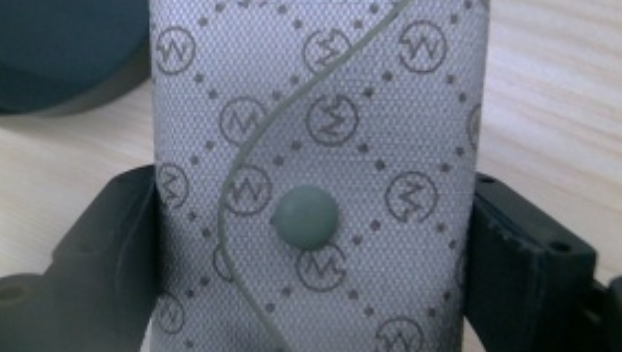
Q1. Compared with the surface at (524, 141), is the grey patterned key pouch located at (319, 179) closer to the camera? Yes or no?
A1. Yes.

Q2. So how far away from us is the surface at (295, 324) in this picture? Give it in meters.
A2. 0.082 m.

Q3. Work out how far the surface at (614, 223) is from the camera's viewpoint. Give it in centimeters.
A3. 17.5 cm.

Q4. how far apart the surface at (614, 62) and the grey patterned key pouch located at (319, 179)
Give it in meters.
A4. 0.140 m.

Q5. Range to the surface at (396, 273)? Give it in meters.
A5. 0.081 m.

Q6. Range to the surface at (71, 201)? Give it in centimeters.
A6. 18.5 cm.

